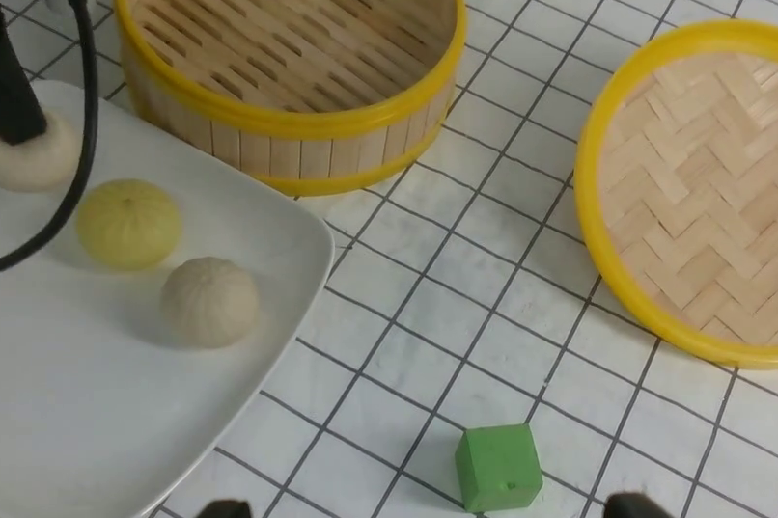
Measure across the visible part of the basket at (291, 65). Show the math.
Physical span ≈ 20.3 cm
Edges: (127, 83), (454, 83)
Apparent span = 454 - 127 = 327 px
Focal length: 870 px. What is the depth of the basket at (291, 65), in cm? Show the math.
Distance from the camera = focal length × physical span / apparent span = 870 × 20.3 / 327 = 54.0 cm
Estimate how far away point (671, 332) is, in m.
0.51
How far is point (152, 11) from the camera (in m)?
0.59
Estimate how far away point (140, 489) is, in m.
0.44
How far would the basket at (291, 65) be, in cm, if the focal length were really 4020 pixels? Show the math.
Distance from the camera = focal length × physical span / apparent span = 4020 × 20.3 / 327 = 249.6 cm
